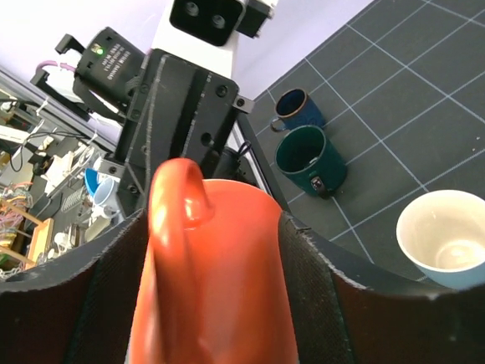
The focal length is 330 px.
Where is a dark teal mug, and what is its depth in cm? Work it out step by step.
Pixel: (307, 140)
Edge pixels: (286, 135), (338, 187)
Size in the image = √((338 − 286)² + (187 − 135)²) = 74 px
Actual size ≈ 11.5 cm
Depth = focal length × actual size ÷ size in the image = 330 × 11.5 ÷ 74 = 51.3 cm
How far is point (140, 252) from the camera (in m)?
0.12
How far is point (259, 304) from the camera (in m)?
0.12
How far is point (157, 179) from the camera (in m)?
0.13
